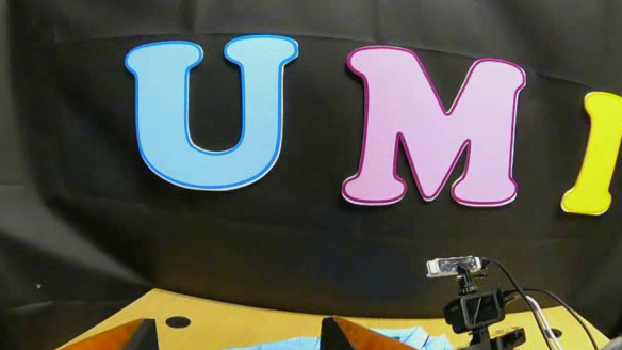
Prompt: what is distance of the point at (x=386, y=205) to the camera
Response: roughly 62.5 cm

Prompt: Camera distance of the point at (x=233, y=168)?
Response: roughly 61.1 cm

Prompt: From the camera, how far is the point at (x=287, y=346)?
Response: roughly 61.0 cm

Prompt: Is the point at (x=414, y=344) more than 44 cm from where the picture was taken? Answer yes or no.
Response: yes

